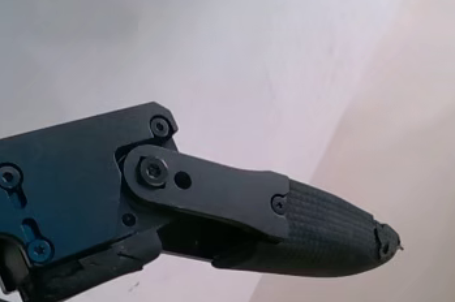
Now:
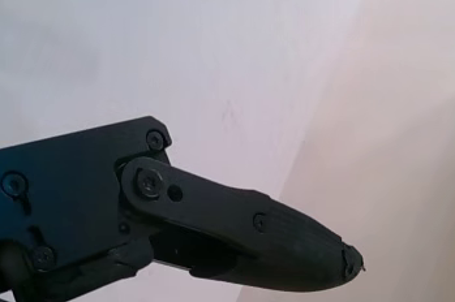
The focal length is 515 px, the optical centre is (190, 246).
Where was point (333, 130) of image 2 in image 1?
[374, 112]
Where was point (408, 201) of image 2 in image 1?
[448, 191]
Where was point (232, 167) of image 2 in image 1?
[266, 144]
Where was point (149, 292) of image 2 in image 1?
[170, 270]
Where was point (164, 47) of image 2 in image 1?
[204, 12]
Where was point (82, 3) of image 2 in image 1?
out of view
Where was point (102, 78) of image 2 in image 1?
[135, 42]
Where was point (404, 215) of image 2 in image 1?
[442, 206]
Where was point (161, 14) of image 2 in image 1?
out of view
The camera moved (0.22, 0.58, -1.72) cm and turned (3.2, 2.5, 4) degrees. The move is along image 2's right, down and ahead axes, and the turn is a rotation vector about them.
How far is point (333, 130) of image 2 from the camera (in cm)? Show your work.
Match in image 1: (374, 112)
Lens distortion: small
Corrected for the turn = (374, 112) rotated by (-3.2, -2.5, -4) degrees = (338, 133)
Disparity in x = 338 - 333 = 5 px, too small to triangulate
Estimated depth ≈ 62.7 cm
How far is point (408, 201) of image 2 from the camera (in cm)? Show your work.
Match in image 1: (448, 191)
Lens distortion: small
Corrected for the turn = (448, 191) rotated by (-3.2, -2.5, -4) degrees = (416, 204)
Disparity in x = 416 - 408 = 8 px, too small to triangulate
Estimated depth ≈ 60.5 cm
